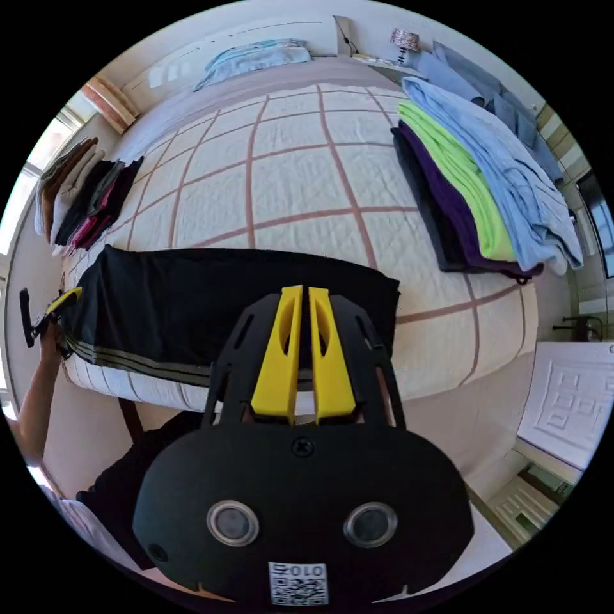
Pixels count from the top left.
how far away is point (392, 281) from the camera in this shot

24.3 centimetres

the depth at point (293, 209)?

27.7 centimetres

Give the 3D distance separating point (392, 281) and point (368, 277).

3.8 centimetres

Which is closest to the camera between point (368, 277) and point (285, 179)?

Point (368, 277)

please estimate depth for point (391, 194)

26.3 centimetres

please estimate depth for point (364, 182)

27.0 centimetres

